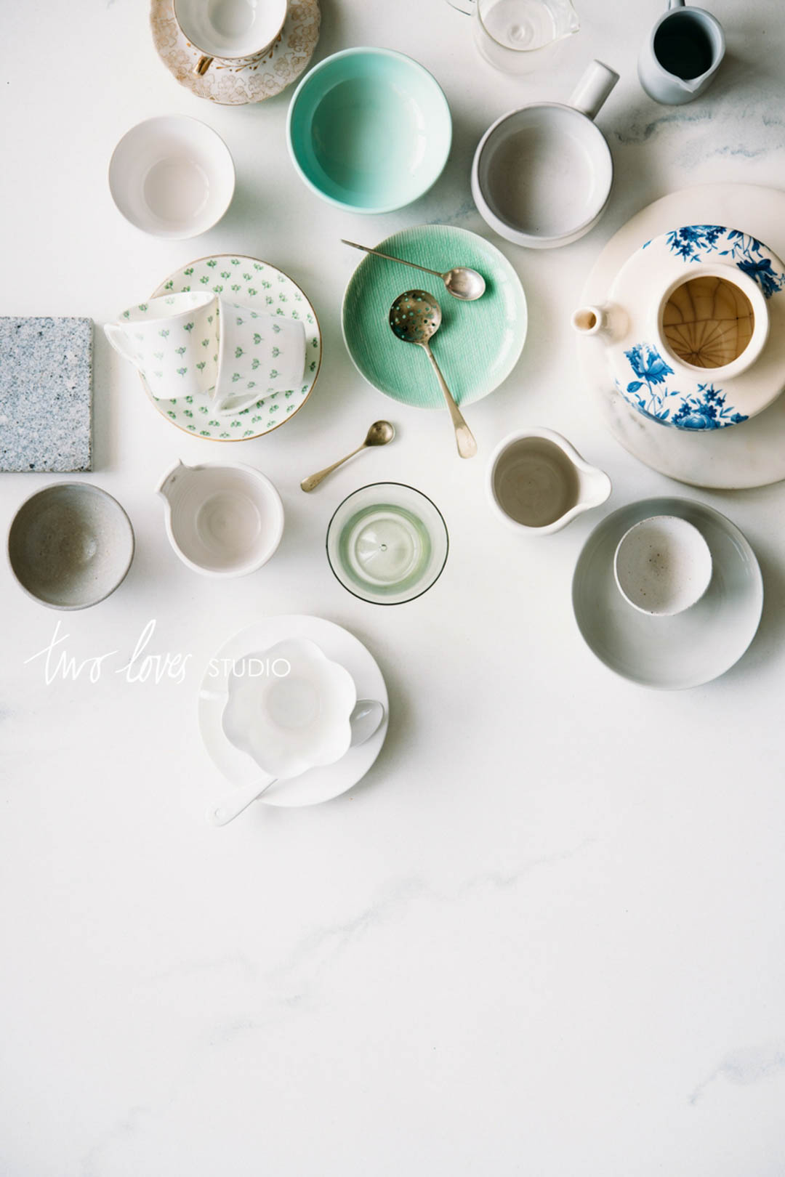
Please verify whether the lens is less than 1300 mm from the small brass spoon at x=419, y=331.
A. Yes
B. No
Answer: A
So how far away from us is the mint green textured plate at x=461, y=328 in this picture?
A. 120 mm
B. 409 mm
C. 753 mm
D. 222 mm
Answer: C
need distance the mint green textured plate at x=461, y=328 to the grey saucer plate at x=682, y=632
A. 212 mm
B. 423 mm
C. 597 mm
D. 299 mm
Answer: D
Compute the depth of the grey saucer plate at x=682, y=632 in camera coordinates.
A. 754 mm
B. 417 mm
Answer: A
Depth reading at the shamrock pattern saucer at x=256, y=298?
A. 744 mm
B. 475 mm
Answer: A
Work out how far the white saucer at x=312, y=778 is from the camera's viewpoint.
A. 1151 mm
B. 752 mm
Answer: B
